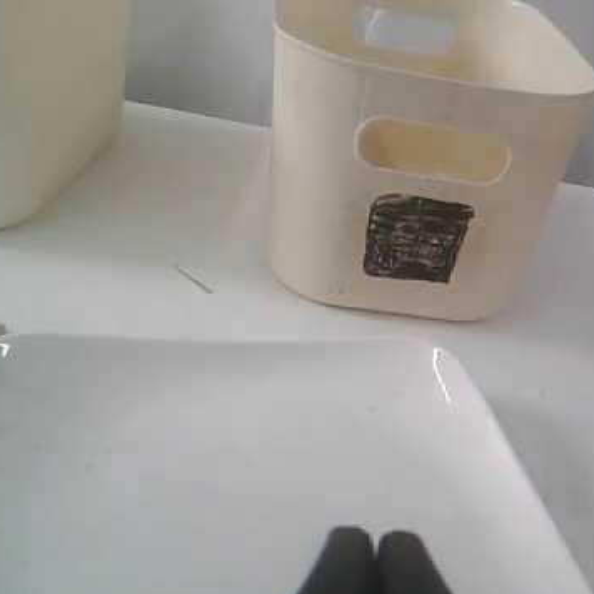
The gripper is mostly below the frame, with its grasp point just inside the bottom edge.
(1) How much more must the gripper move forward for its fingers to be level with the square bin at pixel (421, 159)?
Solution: Around 43.1 centimetres to go.
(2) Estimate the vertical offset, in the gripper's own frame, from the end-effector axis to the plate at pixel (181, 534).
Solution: Shift 10.9 centimetres down.
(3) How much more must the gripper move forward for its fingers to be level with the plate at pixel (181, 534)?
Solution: Around 18.8 centimetres to go.
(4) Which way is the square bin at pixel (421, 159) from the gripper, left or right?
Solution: The answer is right.
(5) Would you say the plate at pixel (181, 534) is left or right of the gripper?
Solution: Going by the photo, left.
